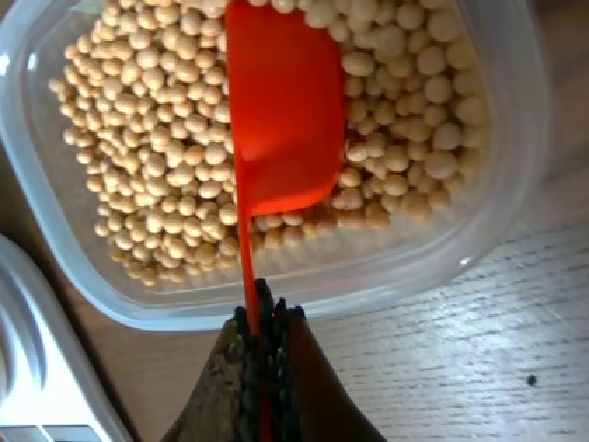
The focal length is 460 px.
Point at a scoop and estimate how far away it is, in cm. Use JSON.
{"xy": [282, 58], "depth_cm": 11.4}
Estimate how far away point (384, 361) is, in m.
0.20
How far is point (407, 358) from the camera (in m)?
0.19
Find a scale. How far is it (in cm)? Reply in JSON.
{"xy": [55, 409], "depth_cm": 31.7}
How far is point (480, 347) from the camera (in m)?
0.17
